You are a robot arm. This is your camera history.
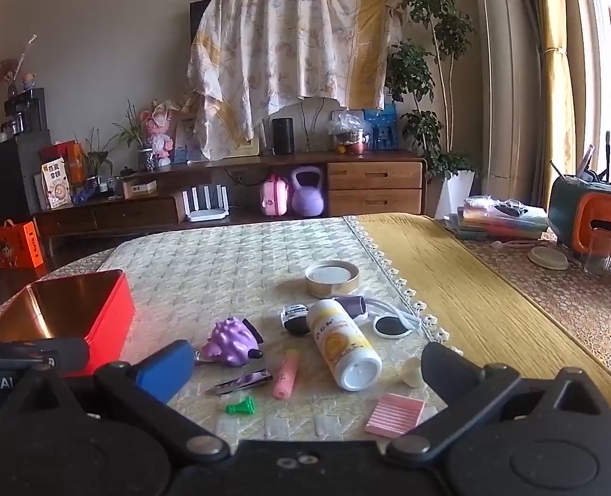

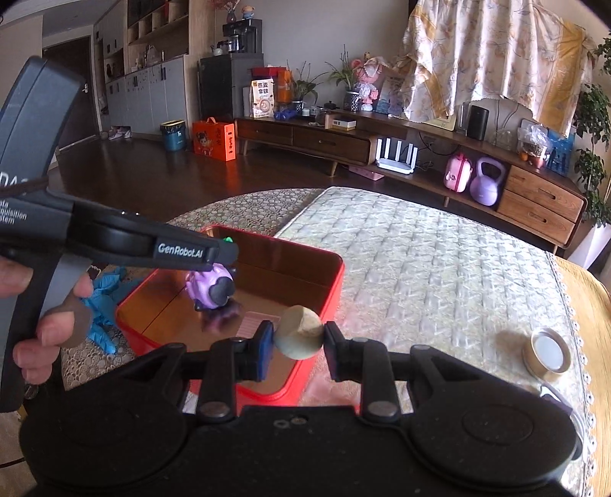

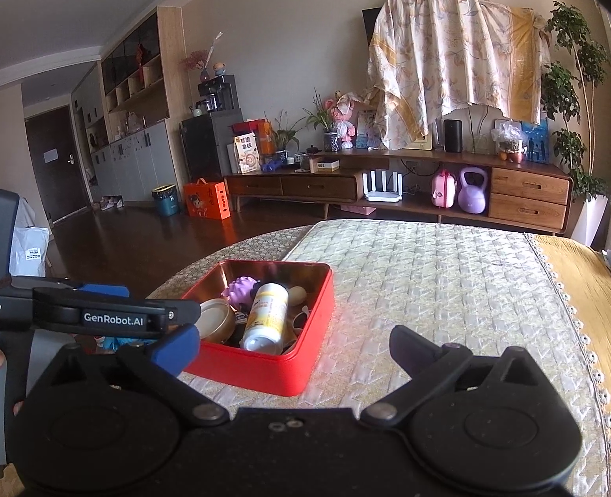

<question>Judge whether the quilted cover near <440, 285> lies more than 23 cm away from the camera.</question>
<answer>yep</answer>
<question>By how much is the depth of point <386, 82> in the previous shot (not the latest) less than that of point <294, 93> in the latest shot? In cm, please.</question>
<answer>49.9 cm</answer>
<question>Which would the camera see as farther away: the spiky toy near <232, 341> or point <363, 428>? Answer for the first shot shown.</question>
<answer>the spiky toy near <232, 341></answer>
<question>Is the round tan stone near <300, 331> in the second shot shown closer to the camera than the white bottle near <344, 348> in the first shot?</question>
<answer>yep</answer>
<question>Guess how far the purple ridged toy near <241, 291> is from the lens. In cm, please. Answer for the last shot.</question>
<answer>39.0 cm</answer>
